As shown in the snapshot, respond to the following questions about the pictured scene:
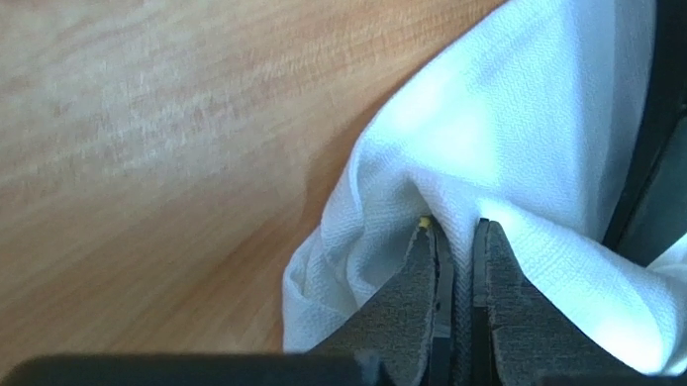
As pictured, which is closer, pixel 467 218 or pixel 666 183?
pixel 467 218

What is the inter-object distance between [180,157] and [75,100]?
2.0 centimetres

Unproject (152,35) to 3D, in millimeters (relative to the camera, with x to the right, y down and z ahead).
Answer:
(-32, -27, 117)

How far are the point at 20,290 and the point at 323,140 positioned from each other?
6.0cm

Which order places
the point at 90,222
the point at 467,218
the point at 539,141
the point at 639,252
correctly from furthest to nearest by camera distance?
the point at 639,252
the point at 539,141
the point at 467,218
the point at 90,222

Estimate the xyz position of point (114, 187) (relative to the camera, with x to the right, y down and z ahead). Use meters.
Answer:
(-0.038, -0.001, 0.118)

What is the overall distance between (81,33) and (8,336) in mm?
49

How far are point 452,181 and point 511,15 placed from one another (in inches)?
2.11

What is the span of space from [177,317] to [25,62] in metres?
0.051

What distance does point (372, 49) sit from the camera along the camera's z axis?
0.476 feet

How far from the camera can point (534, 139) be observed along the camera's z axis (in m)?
0.174

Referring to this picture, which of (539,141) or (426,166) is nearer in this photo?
(426,166)

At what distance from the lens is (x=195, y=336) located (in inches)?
5.17

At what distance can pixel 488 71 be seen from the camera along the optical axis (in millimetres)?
165

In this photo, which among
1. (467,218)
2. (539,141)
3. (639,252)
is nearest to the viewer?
(467,218)

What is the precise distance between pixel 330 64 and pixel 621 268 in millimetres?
99

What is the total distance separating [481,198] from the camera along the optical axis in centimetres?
14.9

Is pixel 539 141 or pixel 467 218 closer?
pixel 467 218

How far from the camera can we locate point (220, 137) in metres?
0.127

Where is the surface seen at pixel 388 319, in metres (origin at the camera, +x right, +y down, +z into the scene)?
(0.006, 0.017, 0.090)

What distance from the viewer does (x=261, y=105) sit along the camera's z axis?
13.1 cm

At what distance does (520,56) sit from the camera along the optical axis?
0.559 feet

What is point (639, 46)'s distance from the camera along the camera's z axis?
7.57 inches
